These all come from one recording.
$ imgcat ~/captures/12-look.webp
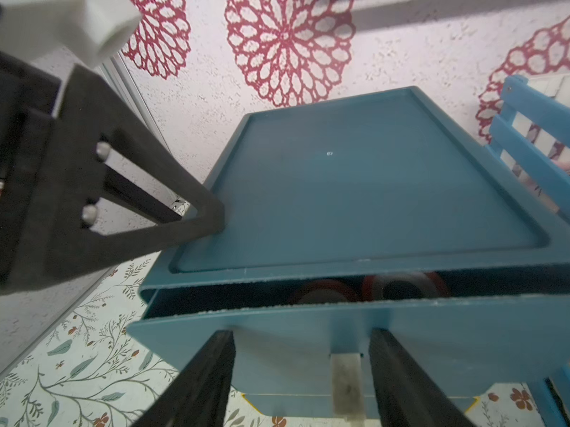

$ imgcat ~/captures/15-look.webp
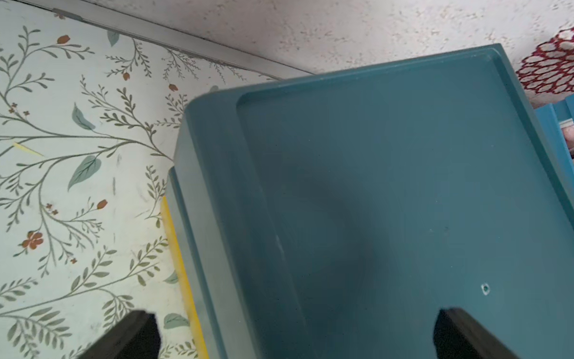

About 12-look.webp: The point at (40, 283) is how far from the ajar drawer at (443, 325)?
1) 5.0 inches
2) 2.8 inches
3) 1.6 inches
1
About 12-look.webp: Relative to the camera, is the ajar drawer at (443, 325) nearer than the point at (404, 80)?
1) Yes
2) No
1
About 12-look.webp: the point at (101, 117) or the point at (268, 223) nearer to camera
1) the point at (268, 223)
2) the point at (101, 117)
2
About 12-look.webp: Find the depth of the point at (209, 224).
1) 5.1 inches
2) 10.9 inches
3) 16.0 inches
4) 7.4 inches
1
